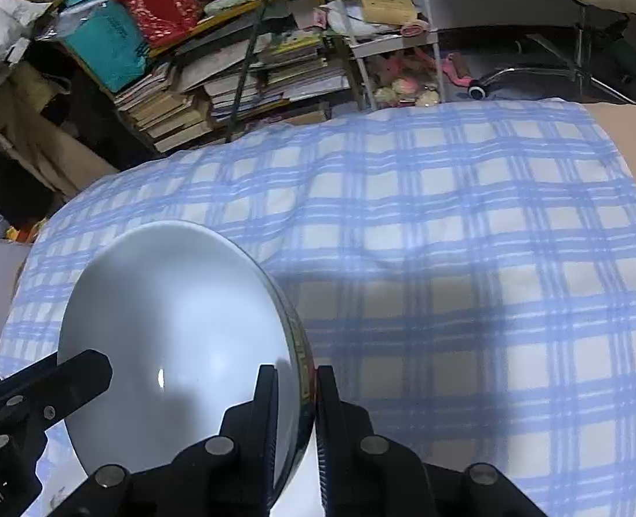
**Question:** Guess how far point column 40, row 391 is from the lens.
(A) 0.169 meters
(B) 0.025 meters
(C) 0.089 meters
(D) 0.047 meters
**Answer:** (C) 0.089 meters

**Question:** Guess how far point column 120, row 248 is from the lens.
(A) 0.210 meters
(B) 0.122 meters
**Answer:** (B) 0.122 meters

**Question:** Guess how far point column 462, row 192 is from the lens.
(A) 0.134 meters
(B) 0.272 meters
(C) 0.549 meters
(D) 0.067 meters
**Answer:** (B) 0.272 meters

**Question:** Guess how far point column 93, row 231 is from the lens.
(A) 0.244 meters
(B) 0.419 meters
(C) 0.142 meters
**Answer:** (B) 0.419 meters

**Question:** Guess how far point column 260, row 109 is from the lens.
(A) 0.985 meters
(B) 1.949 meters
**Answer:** (A) 0.985 meters

